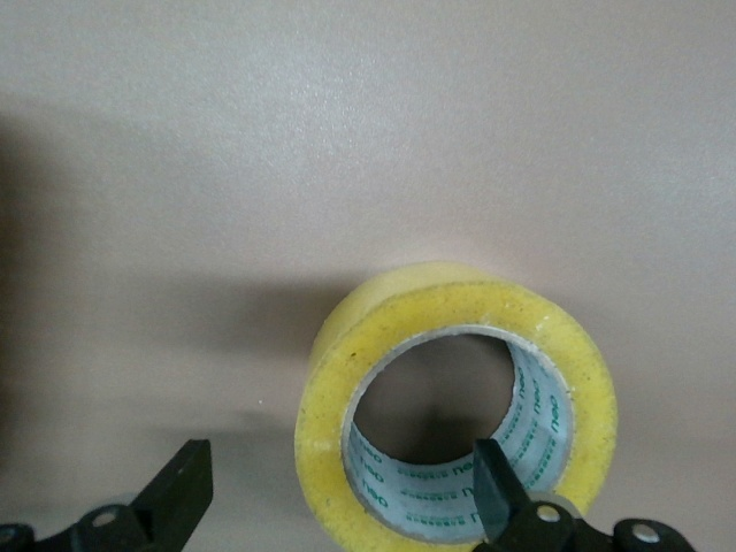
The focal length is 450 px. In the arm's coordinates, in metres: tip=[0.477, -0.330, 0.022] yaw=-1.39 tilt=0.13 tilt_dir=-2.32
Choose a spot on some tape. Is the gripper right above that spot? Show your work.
Tape: pixel (374, 500)
Where the gripper would land: (343, 449)
Gap right in the image ≈ 0.009 m
Gap up in the image ≈ -0.010 m
Image right, in the arm's axes = (cos(yaw), sin(yaw)) = (cos(-1.39), sin(-1.39)) = (0.180, -0.984)
Image up, in the arm's axes = (-sin(yaw), cos(yaw)) = (0.984, 0.180)
Move = gap right · image right + gap up · image up = 0.009 · (0.180, -0.984) + (-0.010) · (0.984, 0.180) = (-0.008, -0.011) m
Goal = tip + move = (0.477, -0.330) + (-0.008, -0.011) = (0.469, -0.341) m
Length of the move = √((-0.008)² + (-0.011)²) = 0.014 m
Lined up (within 0.02 m)? 0.014 < 0.02, so yes
